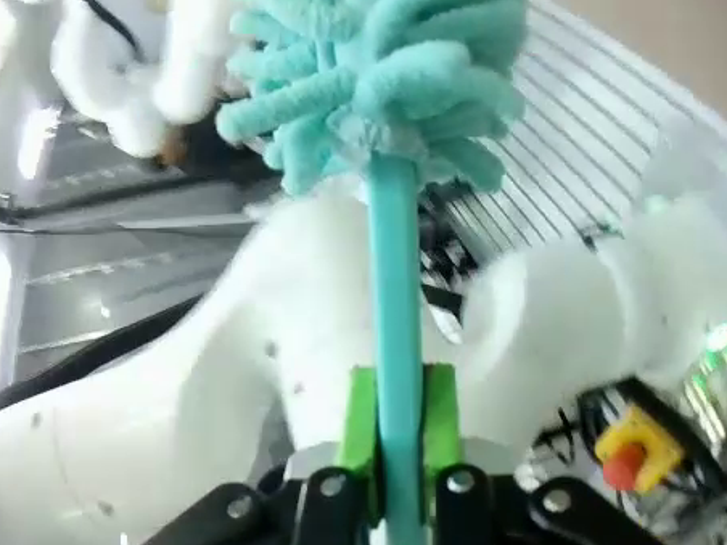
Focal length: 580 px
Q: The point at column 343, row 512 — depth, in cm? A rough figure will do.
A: 10 cm
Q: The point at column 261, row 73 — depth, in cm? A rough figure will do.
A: 12 cm
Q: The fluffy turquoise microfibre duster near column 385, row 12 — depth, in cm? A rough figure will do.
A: 11 cm
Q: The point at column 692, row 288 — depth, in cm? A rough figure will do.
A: 38 cm
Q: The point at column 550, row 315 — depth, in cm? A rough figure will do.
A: 35 cm
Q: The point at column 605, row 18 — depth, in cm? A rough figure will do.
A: 36 cm
